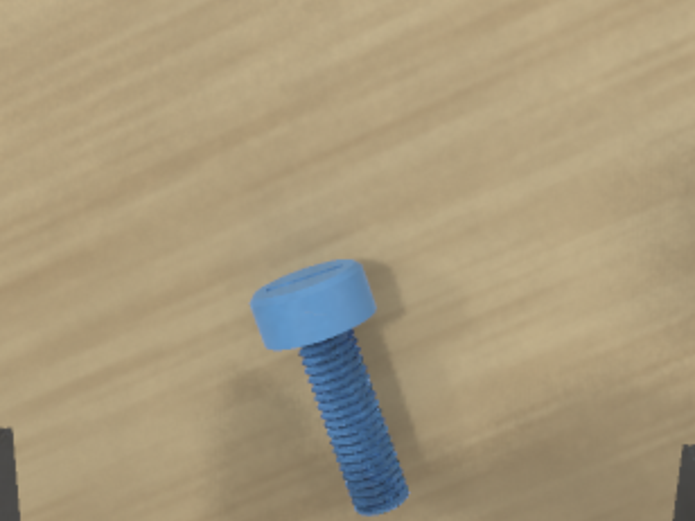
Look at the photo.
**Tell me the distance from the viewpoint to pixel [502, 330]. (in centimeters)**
19.5 cm

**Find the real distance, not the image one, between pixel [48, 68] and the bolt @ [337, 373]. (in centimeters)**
8.2 cm

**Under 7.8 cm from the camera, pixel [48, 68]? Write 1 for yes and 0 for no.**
0

